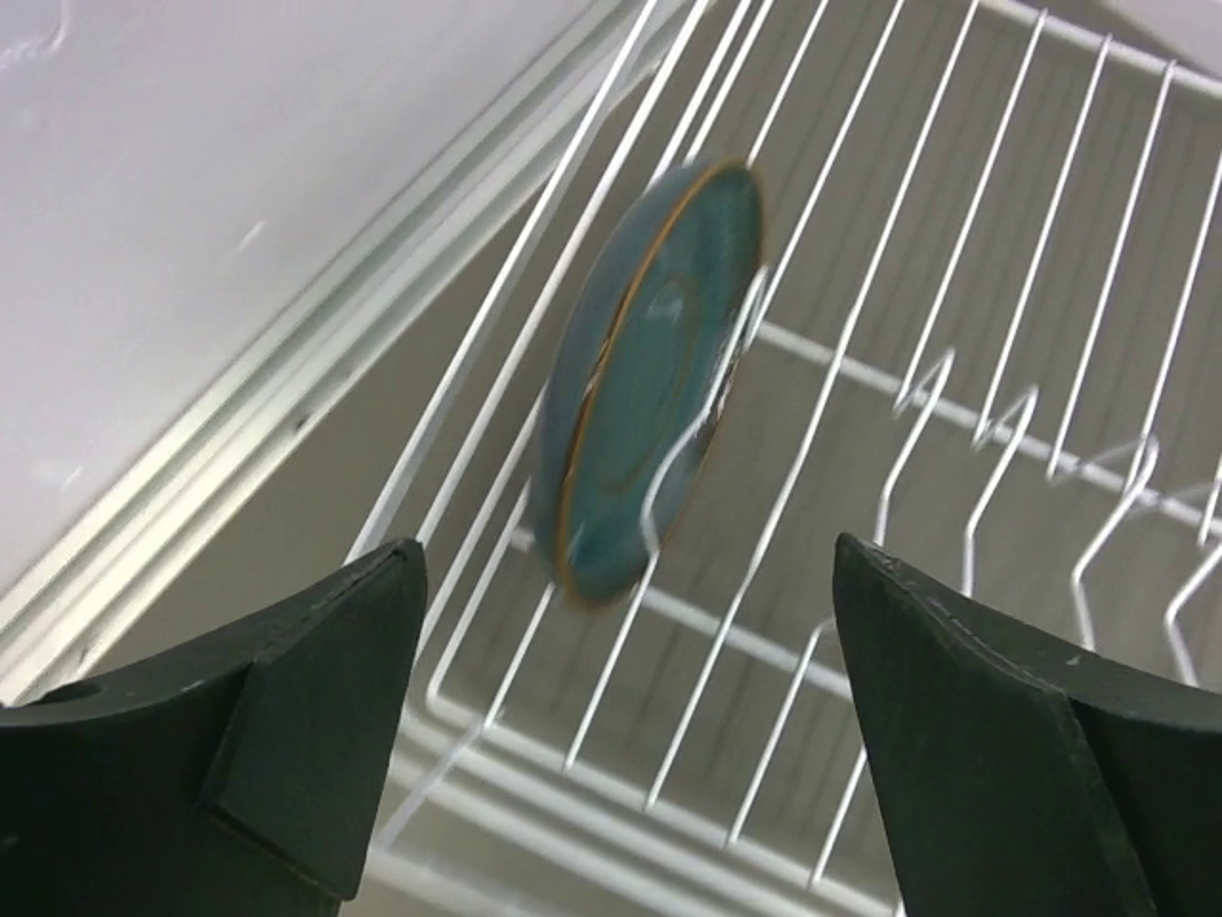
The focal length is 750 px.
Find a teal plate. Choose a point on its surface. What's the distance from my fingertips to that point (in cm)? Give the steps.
Where the fingertips would meet: pixel (625, 556), depth ≈ 14.9 cm
Teal plate: pixel (625, 428), depth ≈ 21.9 cm
Forward = object depth − fingertip depth = 21.9 − 14.9 = 7.0 cm
Right of the fingertips ≈ 0.0 cm
Down from the fingertips ≈ -2.8 cm
Distance = √(forward² + right² + down²) = √(7.0² + 0.0² + (-2.8)²) = 7.5 cm
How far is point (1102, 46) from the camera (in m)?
0.34
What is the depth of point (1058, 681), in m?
0.08
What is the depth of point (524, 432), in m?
0.29
